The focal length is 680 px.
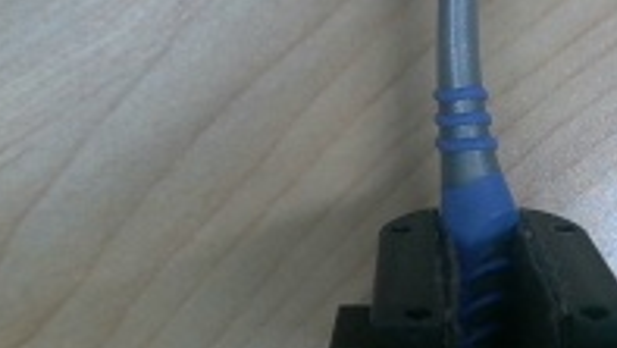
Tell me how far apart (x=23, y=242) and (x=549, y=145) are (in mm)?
92

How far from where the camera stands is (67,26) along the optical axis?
122 mm

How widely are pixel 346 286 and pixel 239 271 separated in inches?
0.73

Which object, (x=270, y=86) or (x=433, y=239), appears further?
(x=270, y=86)

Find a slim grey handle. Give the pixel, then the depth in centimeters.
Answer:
[455,14], 8.9 centimeters

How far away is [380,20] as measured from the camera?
0.115m

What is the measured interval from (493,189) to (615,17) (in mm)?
43

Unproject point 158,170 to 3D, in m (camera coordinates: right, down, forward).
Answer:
(-0.025, 0.000, 0.121)

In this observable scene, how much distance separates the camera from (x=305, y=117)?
0.117 metres

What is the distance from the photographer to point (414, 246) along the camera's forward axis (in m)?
0.089

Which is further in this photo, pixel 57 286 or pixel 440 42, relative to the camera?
pixel 57 286

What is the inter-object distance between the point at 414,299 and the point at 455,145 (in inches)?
0.91

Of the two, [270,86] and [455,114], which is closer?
[455,114]

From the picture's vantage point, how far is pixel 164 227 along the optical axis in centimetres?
12.1

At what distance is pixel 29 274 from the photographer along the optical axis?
0.125m

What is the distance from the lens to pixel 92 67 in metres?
0.122

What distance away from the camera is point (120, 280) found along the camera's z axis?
0.402 feet

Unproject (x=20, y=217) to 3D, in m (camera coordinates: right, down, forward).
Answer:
(-0.048, 0.008, 0.125)
